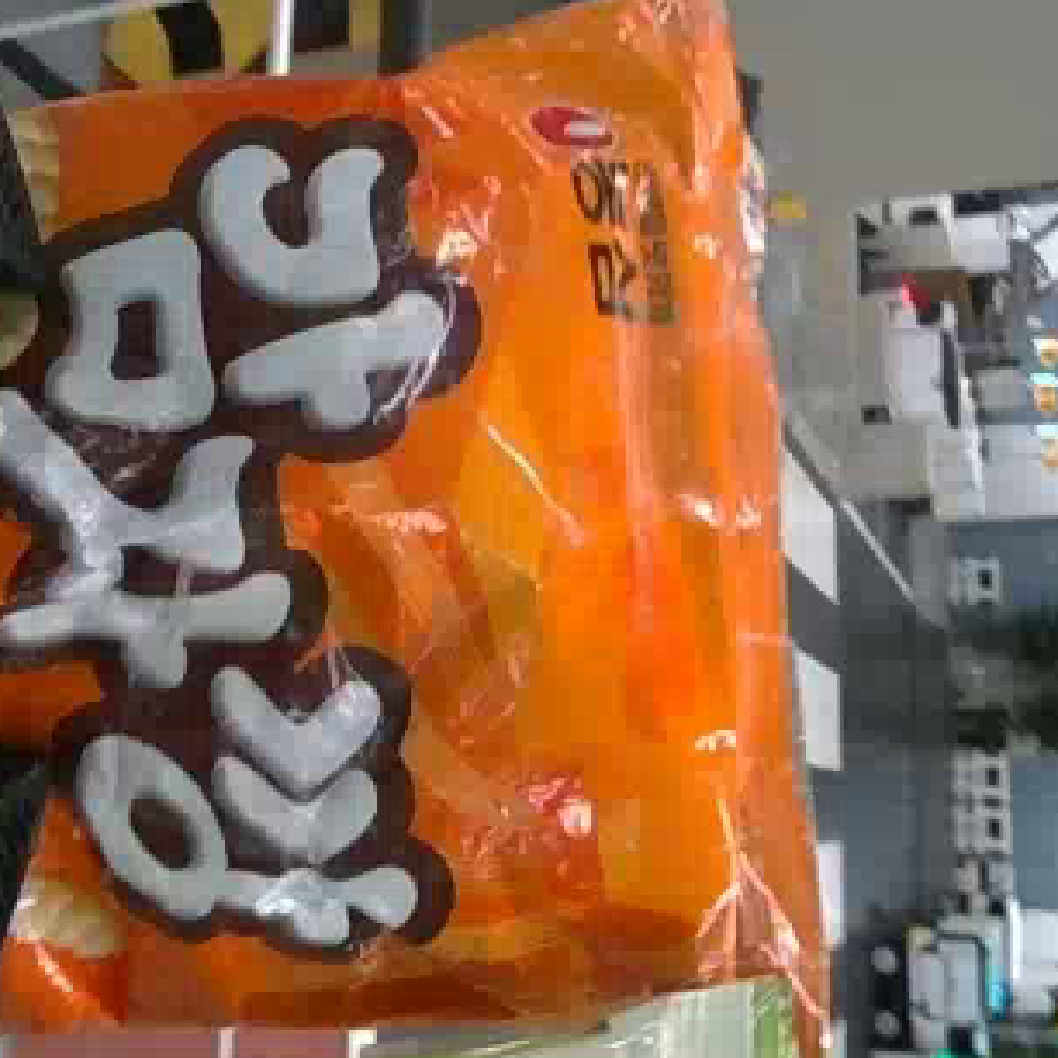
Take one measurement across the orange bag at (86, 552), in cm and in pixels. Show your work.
True span ≈ 11.1 cm
Endpoints: (47, 111), (129, 1016)
Span in the image = √((129 − 47)² + (1016 − 111)²) = 909 px
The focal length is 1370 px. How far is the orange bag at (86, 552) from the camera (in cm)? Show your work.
Depth = focal length × true span / span in the image = 1370 × 11.1 / 909 = 16.7 cm
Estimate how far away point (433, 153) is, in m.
0.160
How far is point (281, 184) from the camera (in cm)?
16.2
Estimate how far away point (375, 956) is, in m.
0.158
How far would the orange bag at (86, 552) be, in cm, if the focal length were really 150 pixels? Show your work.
Depth = focal length × true span / span in the image = 150 × 11.1 / 909 = 1.8 cm
